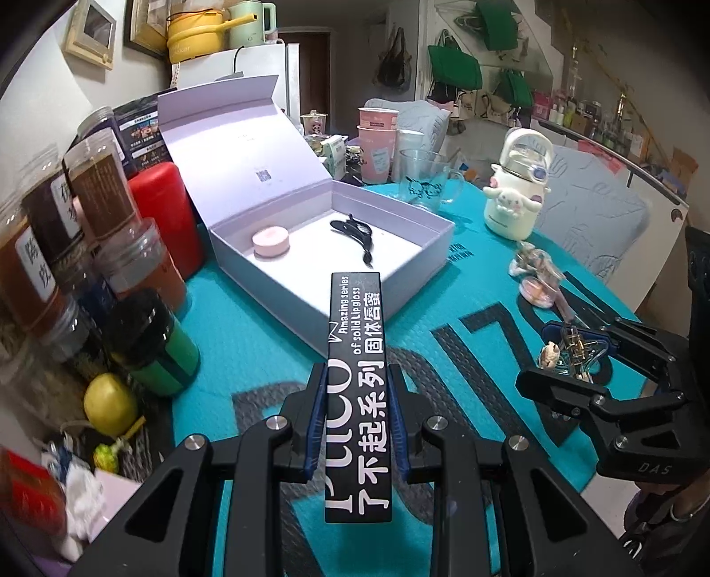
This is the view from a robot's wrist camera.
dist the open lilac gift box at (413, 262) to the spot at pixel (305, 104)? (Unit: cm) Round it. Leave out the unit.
404
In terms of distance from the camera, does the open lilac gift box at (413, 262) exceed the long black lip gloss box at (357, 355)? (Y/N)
Y
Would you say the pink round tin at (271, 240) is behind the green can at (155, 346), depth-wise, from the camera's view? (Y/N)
Y
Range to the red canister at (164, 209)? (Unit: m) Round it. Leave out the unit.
0.25
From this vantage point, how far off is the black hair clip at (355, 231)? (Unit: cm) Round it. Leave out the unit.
37
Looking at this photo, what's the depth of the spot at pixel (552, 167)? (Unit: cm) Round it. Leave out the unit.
47
